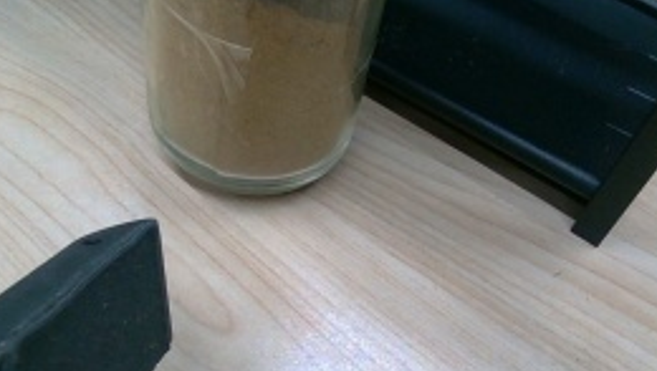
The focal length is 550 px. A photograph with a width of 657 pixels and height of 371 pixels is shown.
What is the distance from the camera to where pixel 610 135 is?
0.227 m

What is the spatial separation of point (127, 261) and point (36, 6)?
0.226 metres

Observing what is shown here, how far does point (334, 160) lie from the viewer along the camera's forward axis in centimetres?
20.3

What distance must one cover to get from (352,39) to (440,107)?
7.4 cm

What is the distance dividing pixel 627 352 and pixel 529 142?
0.284 feet

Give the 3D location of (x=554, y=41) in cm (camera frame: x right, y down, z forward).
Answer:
(11.6, -7.4, 27.3)

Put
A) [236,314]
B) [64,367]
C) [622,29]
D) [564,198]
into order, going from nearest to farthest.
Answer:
[64,367] < [236,314] < [564,198] < [622,29]

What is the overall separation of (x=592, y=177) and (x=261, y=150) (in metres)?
0.127

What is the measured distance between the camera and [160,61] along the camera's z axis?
0.573 ft

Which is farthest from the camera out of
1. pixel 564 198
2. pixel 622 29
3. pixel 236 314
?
pixel 622 29

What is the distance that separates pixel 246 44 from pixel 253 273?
0.232 ft

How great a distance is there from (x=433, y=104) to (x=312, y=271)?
94 mm

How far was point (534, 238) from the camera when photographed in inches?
8.12

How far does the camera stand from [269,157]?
0.605ft

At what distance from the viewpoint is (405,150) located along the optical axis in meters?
0.231

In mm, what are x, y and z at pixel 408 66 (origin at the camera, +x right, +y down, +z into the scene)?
(36, -52, 242)

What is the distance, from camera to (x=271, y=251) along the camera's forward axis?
18.5 cm

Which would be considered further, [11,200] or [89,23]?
[89,23]

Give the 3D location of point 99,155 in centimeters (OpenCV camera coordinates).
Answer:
(-8.0, -1.1, 20.3)

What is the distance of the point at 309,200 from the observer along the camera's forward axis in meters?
0.204

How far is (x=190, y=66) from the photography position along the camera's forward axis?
6.57 inches

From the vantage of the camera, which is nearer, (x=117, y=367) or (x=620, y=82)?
(x=117, y=367)

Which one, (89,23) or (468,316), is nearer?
(468,316)
